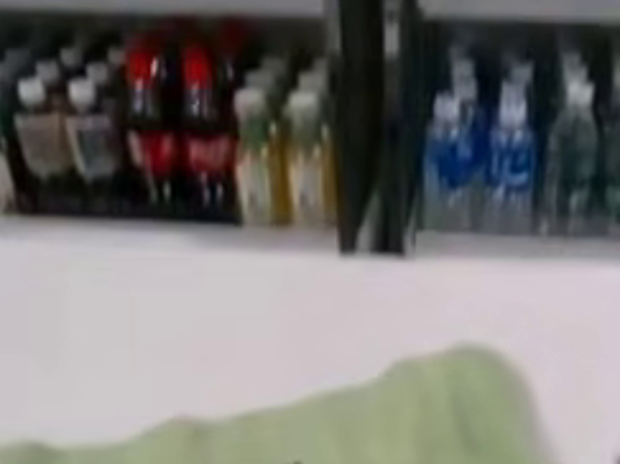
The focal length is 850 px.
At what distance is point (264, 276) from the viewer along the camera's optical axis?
0.353 metres

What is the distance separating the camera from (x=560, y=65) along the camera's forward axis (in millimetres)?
1107

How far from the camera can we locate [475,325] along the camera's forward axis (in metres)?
0.313

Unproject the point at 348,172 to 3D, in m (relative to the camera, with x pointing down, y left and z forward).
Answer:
(-0.069, -0.048, 1.003)

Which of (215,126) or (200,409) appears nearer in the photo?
(200,409)

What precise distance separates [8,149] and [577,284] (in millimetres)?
1025

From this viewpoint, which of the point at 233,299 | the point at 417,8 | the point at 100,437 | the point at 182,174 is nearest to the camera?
the point at 100,437

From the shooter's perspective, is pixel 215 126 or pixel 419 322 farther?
pixel 215 126

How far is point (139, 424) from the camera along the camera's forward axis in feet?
0.935

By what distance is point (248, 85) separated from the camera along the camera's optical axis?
45.94 inches

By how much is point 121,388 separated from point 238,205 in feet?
2.891

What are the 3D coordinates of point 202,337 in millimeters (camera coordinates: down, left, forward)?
(40, 39, 322)

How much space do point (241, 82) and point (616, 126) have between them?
1.623 ft

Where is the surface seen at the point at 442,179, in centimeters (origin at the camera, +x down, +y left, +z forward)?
(-6.7, -17.2, 108.5)

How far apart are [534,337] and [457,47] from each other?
3.180ft

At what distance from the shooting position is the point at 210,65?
1132mm

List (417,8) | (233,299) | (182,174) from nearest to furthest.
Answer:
1. (233,299)
2. (417,8)
3. (182,174)

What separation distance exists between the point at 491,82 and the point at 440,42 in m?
0.123

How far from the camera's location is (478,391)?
27.9cm

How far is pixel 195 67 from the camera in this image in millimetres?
1131

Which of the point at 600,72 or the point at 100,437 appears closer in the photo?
the point at 100,437

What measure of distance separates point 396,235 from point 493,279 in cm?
72.5

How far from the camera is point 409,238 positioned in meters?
1.079
